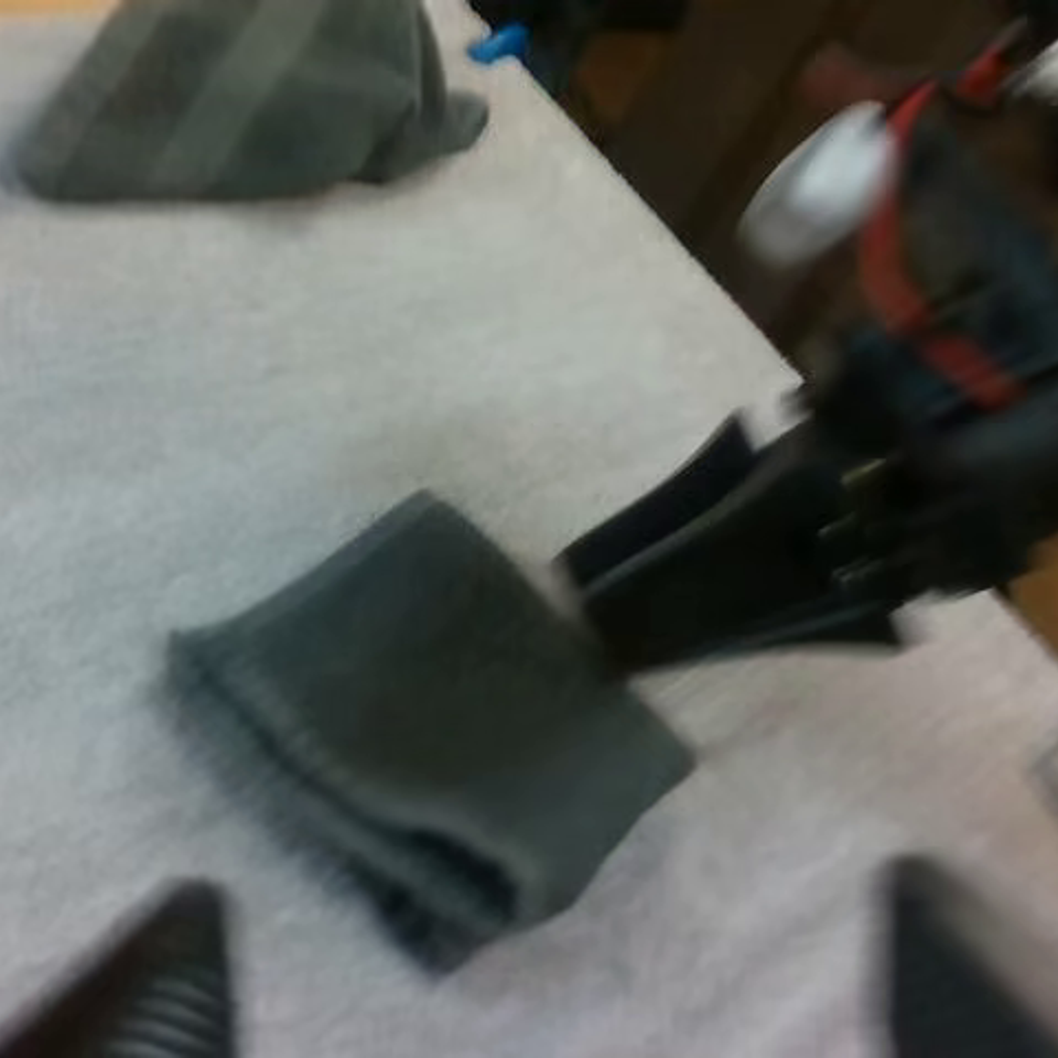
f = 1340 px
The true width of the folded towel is 5.5 inches.
